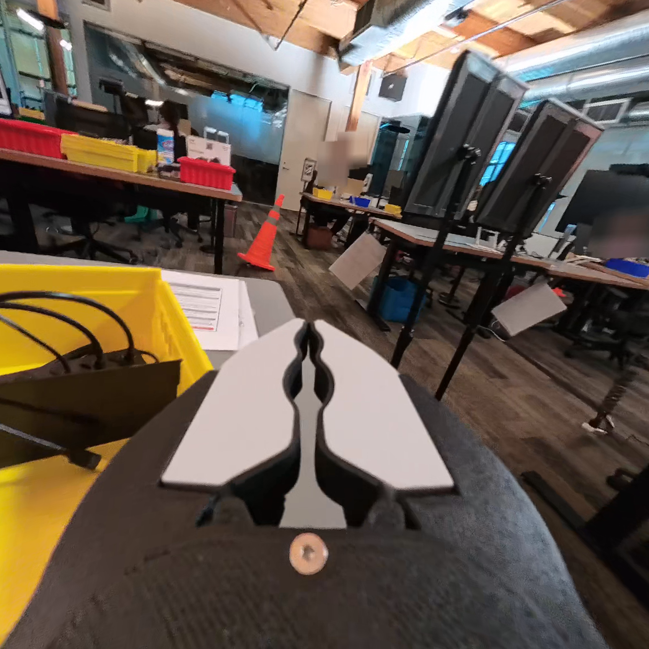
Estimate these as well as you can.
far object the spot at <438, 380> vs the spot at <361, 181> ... the spot at <361, 181>
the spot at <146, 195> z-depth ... 157 centimetres
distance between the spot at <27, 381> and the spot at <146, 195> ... 170 centimetres
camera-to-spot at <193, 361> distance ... 23 centimetres
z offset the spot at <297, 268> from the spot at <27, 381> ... 328 centimetres
